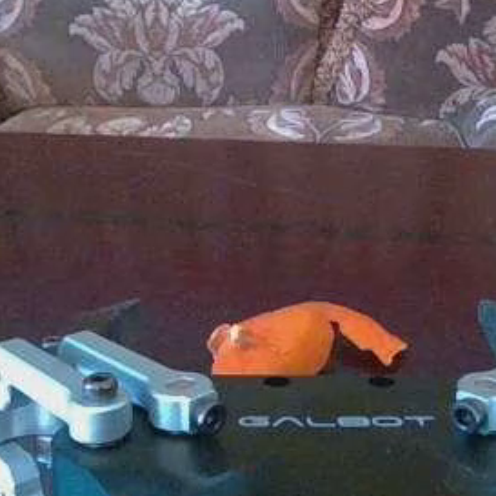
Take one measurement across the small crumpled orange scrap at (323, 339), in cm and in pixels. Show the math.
Real span ≈ 6.2 cm
Opposite edges: (208, 339), (400, 339)
Apparent span = 400 − 208 = 192 px
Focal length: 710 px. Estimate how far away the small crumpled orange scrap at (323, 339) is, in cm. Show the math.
Depth = focal length × real span / apparent span = 710 × 6.2 / 192 = 22.9 cm
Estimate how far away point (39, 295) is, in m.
0.263
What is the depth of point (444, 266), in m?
0.264
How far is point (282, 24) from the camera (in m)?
1.297
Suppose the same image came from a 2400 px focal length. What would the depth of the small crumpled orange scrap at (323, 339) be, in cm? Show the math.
Depth = focal length × real span / apparent span = 2400 × 6.2 / 192 = 77.5 cm
